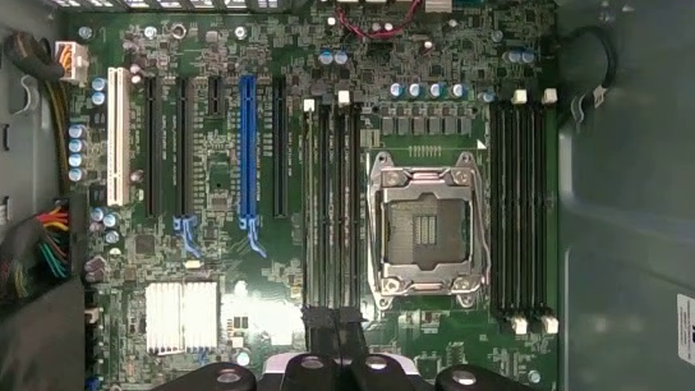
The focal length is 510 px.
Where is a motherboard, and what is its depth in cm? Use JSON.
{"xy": [276, 164], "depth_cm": 32.4}
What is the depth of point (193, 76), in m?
0.33
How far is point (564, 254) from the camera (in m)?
0.33
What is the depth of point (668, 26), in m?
0.24
